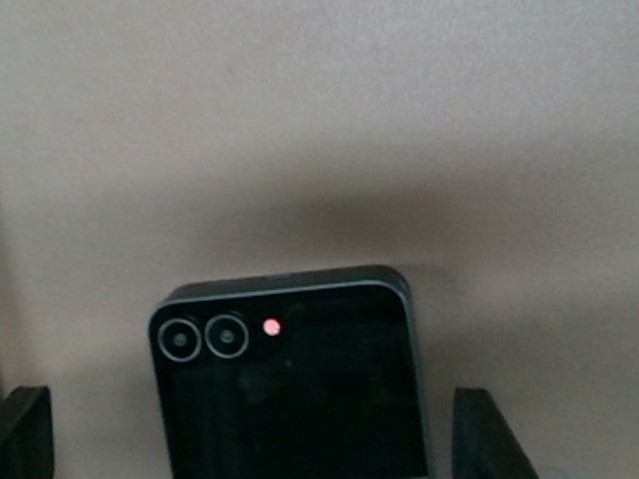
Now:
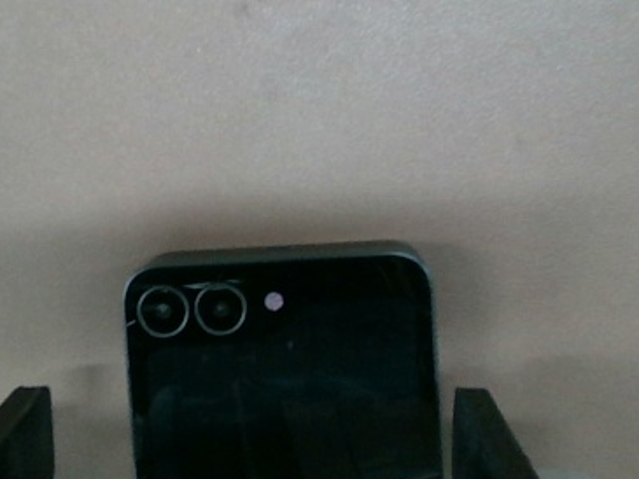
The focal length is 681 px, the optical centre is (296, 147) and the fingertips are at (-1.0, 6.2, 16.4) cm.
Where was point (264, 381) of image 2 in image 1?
[269, 393]
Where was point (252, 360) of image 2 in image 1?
[258, 377]
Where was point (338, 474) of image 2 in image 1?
[341, 477]
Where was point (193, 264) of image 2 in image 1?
[201, 299]
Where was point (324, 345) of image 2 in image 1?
[317, 362]
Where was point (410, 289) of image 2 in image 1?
[388, 313]
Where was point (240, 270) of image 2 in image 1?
[240, 302]
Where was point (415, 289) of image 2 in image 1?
[393, 312]
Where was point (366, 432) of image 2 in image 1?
[360, 441]
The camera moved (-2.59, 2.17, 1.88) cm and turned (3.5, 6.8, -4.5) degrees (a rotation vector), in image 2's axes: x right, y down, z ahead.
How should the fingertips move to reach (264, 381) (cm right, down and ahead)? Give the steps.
Same point in image 1: (269, 393)
Lens distortion: small
Without the rotation = (269, 393) rotated by (-3.5, -6.8, 4.5) degrees = (164, 439)
Parallax in x = 164 - 264 = -100 px
Pixels from centre = 164 - 296 = -132 px
Depth = (focal length · move right - pixels from centre · move ahead) / parallax = (681 · (-2.59) - (-132) · 1.88) / (-100) = (-1763.79 - (-248.16)) / (-100) = -1515.63 / (-100) = 15.2 cm
Right of the camera = (x - centre x) · depth / focal length = (264 - 296) · 15.2 / 681 = -0.7 cm
Down from the camera = (y - centre y) · depth / focal length = (381 - 147) · 15.2 / 681 = 5.2 cm
Offset = (right, down, depth) - fingertips = (-0.7, 5.2, 15.2) - (-1.0, 6.2, 16.4) = (0.3, -1.0, -1.2) cm
Between the fingers? maybe
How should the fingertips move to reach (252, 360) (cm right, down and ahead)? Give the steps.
Same point in image 1: (258, 377)
Lens distortion: small
Without the rotation = (258, 377) rotated by (-3.5, -6.8, 4.5) degrees = (154, 421)
Parallax in x = 154 - 252 = -98 px
Pixels from centre = 154 - 296 = -142 px
Depth = (focal length · move right - pixels from centre · move ahead) / parallax = (681 · (-2.59) - (-142) · 1.88) / (-98) = (-1763.79 - (-266.96)) / (-98) = -1496.83 / (-98) = 15.3 cm
Right of the camera = (x - centre x) · depth / focal length = (252 - 296) · 15.3 / 681 = -1.0 cm
Down from the camera = (y - centre y) · depth / focal length = (360 - 147) · 15.3 / 681 = 4.8 cm
Offset = (right, down, depth) - fingertips = (-1.0, 4.8, 15.3) - (-1.0, 6.2, 16.4) = (0.0, -1.4, -1.1) cm
Between the fingers? maybe
